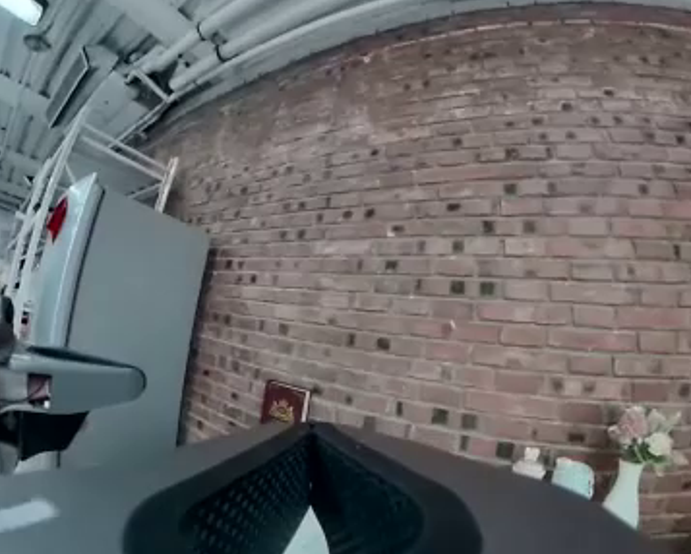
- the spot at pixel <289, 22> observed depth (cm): 108.2
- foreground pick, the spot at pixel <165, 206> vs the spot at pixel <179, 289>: spot at pixel <179, 289>
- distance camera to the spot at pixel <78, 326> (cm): 68.3
